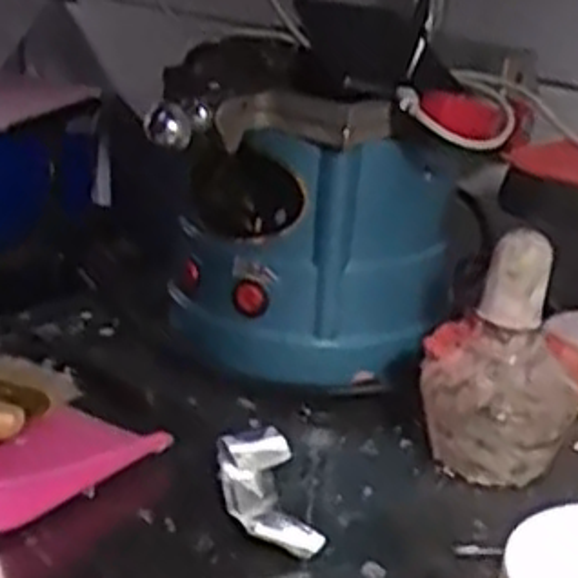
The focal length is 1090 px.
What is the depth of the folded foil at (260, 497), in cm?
49.3
